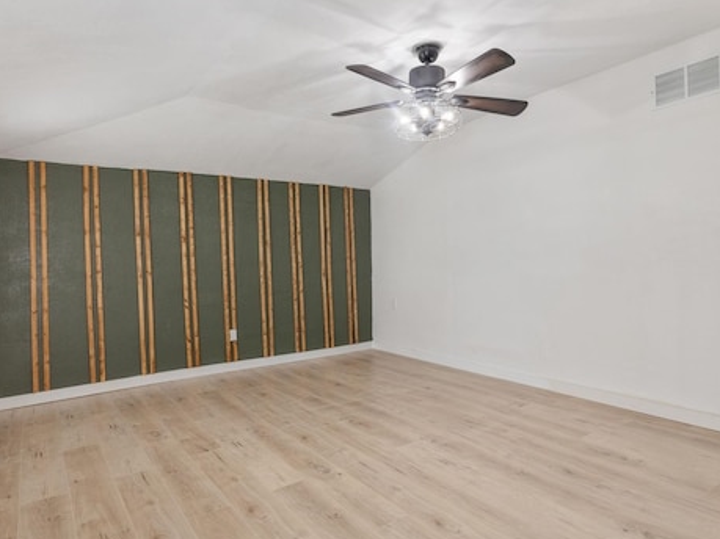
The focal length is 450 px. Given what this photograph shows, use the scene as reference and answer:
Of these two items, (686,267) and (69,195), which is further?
(69,195)

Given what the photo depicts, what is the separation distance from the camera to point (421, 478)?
2391mm

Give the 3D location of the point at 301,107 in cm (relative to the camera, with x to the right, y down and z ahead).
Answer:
(-50, -141, 398)

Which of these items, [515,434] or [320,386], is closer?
[515,434]

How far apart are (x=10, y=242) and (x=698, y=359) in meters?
5.50

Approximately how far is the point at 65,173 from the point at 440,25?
3615 mm

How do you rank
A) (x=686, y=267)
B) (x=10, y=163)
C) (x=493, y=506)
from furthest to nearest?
1. (x=10, y=163)
2. (x=686, y=267)
3. (x=493, y=506)

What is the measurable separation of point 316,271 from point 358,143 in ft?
5.56

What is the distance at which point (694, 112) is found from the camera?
9.91 feet

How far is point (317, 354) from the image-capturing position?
5657 millimetres

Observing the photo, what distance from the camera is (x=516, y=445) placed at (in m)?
2.78

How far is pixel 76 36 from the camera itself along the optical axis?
2.09 meters

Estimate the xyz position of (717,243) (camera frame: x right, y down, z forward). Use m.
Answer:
(2.37, -0.17, 2.91)

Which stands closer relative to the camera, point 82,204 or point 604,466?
point 604,466

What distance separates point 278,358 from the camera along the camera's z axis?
211 inches

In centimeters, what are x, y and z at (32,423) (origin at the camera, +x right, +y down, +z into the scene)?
(-252, 120, 350)

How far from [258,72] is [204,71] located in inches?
14.9

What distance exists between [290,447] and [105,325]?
258 centimetres

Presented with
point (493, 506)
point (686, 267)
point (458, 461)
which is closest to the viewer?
point (493, 506)

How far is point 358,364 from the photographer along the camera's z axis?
206 inches

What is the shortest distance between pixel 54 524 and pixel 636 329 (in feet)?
12.5

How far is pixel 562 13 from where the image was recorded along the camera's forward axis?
2580 mm

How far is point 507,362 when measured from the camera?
4313 millimetres
